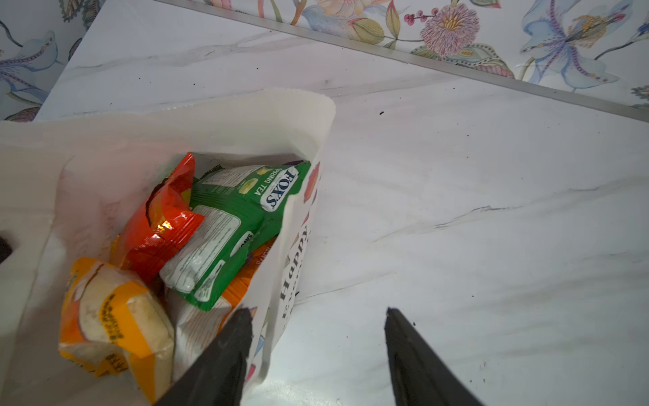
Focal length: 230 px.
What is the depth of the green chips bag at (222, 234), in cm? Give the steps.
Actual span ≈ 11.1 cm
Edges: (190, 302), (256, 165)
Apparent span = √((256 − 190)² + (302 − 165)²) = 152 px
Distance = focal length × actual span / apparent span = 230 × 11.1 / 152 = 16.8 cm
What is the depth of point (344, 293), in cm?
33.8
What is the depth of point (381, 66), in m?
0.429
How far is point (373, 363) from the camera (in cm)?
31.6
